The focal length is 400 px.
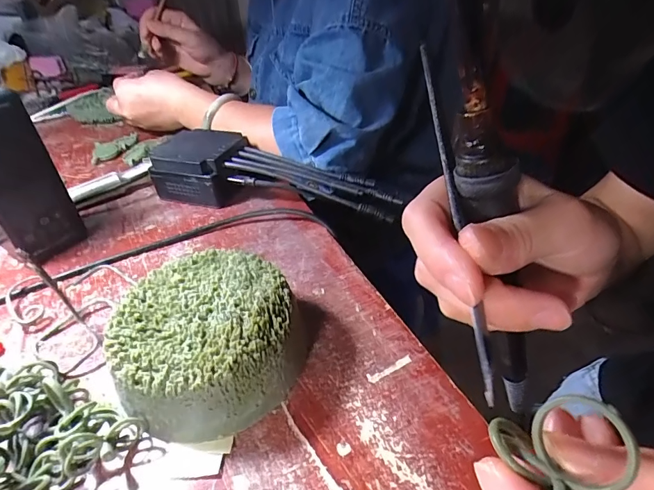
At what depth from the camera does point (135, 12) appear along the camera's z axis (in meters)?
1.05

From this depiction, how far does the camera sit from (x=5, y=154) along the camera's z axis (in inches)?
11.60

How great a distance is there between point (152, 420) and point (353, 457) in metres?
0.10

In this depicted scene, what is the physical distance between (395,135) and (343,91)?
0.11 m

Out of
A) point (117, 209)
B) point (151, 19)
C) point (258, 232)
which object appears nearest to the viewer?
point (258, 232)

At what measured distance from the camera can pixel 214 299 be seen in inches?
8.84

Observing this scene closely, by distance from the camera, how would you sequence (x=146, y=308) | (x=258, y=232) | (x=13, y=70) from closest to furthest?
(x=146, y=308), (x=258, y=232), (x=13, y=70)

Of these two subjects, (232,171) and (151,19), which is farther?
(151,19)

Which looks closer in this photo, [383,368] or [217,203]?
[383,368]

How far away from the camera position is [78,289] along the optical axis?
1.004 ft

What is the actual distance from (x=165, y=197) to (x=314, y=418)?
287mm

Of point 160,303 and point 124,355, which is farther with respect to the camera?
point 160,303

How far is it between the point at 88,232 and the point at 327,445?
0.29 metres

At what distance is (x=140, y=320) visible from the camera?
21.7cm

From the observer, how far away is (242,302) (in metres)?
0.22

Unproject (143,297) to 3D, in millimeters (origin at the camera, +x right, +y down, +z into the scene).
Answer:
(-106, 30, 231)

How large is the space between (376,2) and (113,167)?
1.152ft

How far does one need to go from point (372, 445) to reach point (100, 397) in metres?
0.15

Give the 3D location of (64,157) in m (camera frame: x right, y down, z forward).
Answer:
(-0.346, -0.116, 0.525)

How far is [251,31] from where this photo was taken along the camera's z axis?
624 mm

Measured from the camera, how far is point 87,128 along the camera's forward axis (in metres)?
0.58

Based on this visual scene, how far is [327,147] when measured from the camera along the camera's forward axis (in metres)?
0.38

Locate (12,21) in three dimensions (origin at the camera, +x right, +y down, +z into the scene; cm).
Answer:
(-68.3, -48.5, 86.5)
